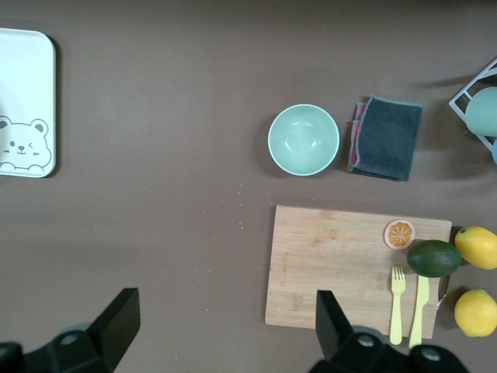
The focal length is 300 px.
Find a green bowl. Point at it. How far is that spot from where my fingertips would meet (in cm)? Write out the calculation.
Where the fingertips would meet: pixel (230, 297), depth ≈ 16.4 cm
Green bowl: pixel (304, 136), depth ≈ 54.6 cm
Forward = object depth − fingertip depth = 54.6 − 16.4 = 38.2 cm
Right of the fingertips ≈ 10.9 cm
Down from the fingertips ≈ -15.3 cm
Distance = √(forward² + right² + down²) = √(38.2² + 10.9² + (-15.3)²) = 42.6 cm
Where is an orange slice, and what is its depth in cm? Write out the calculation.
Location: (399, 233)
Edge pixels: (384, 234), (415, 234)
Size in pixels = 415 − 384 = 31 px
True size ≈ 5.8 cm
Depth = focal length × true size ÷ size in pixels = 300 × 5.8 ÷ 31 = 56.1 cm
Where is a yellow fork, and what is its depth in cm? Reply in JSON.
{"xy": [397, 272], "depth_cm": 56.4}
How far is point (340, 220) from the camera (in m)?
0.56
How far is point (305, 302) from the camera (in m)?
0.58
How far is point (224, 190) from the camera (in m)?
0.58
